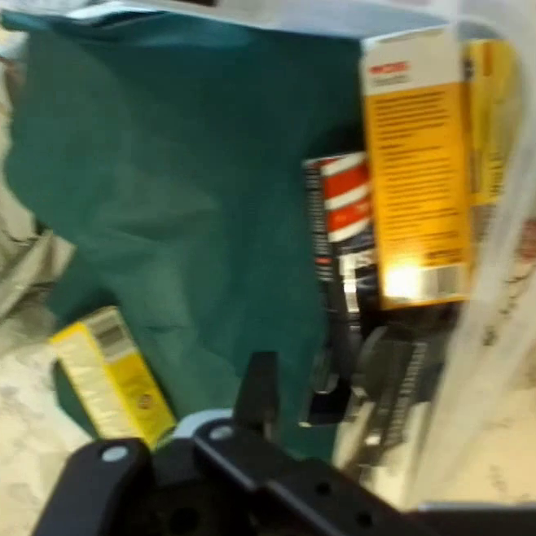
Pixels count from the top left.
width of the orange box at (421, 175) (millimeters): 51
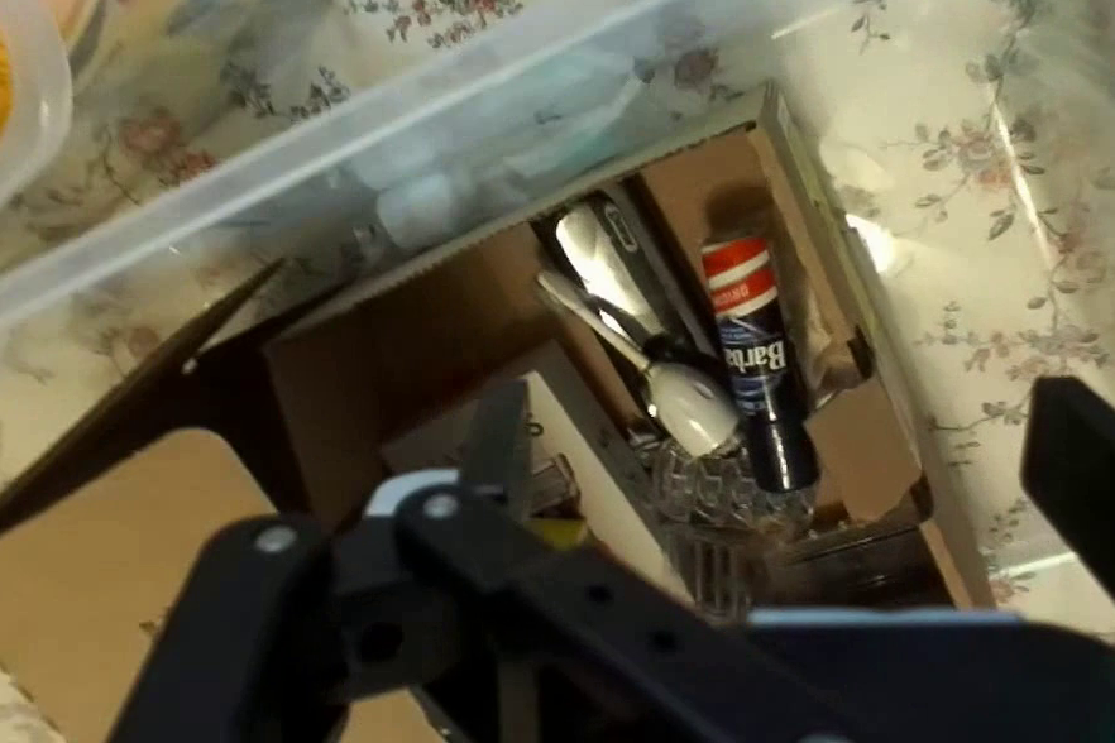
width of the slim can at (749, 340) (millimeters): 31
